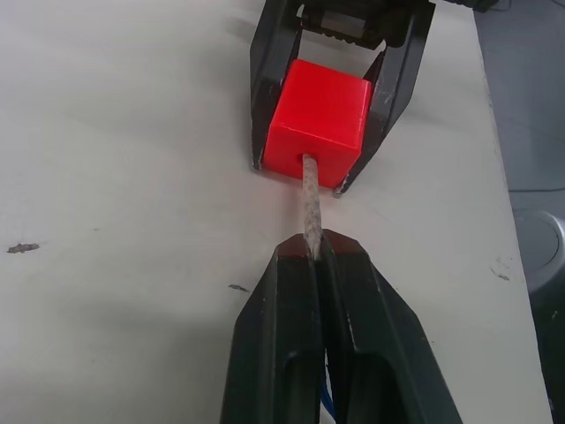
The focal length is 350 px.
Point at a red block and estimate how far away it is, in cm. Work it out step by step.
Pixel: (320, 114)
Endpoints: (275, 111), (362, 138)
Size in the image = sqrt((362 - 275)^2 + (138 - 111)^2) = 91 px
Actual size ≈ 2.9 cm
Depth = focal length * actual size / size in the image = 350 * 2.9 / 91 = 11.2 cm
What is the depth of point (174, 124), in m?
0.134
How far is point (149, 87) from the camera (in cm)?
14.1
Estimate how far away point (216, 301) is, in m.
0.105
